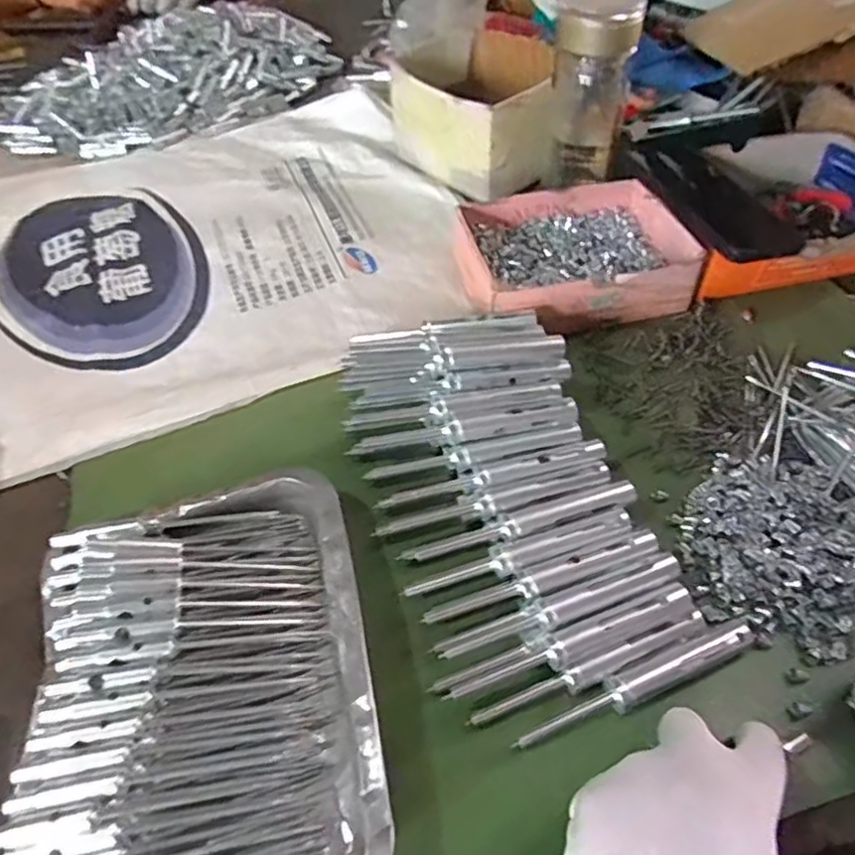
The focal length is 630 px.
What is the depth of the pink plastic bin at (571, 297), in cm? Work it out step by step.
Opposite edges: (461, 280), (698, 242)
True span ≈ 20.7 cm
Span in pixels = sqrt((698 - 461)^2 + (280 - 242)^2) = 240 px
Distance = focal length * true span / span in pixels = 630 * 20.7 / 240 = 54.3 cm
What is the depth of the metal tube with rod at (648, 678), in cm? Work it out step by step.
Opposite edges: (514, 749), (751, 629)
True span ≈ 14.5 cm
Span in pixels = sqrt((751 - 514)^2 + (749 - 629)^2) = 266 px
Distance = focal length * true span / span in pixels = 630 * 14.5 / 266 = 34.3 cm
